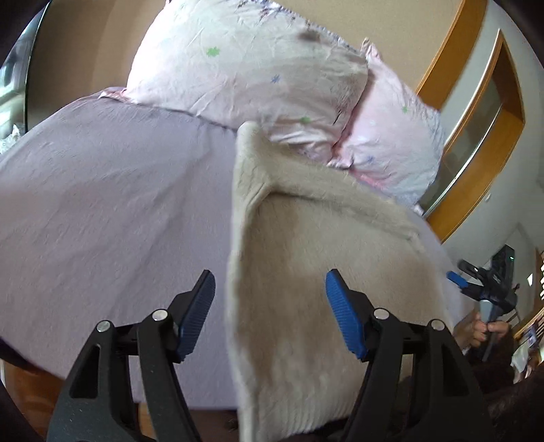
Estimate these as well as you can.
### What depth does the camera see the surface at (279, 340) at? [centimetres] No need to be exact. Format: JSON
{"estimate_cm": 13}

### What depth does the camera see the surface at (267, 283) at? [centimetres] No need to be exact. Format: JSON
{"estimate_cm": 16}

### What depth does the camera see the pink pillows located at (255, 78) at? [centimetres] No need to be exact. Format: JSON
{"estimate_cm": 33}

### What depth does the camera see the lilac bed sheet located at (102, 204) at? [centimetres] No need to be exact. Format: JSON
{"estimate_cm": 14}

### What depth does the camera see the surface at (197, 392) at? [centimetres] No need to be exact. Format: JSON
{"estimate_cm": 9}

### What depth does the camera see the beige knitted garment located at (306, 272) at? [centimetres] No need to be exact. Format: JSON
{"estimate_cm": 19}

